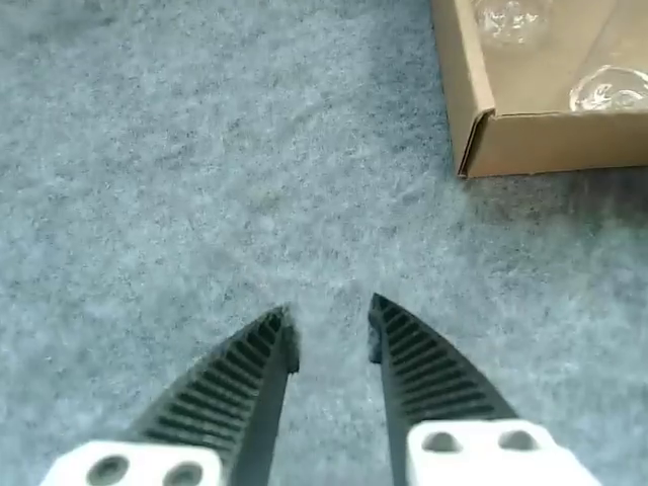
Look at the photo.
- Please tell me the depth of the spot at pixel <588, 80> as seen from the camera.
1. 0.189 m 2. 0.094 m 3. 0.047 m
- 1
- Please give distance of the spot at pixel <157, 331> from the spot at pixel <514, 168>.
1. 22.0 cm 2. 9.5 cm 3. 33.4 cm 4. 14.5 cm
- 4
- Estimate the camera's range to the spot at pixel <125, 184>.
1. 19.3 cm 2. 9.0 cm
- 1
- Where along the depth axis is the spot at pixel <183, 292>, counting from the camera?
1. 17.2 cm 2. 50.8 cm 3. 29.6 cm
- 1
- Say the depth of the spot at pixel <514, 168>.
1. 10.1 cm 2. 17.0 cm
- 2
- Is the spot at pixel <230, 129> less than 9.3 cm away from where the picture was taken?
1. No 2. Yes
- 1
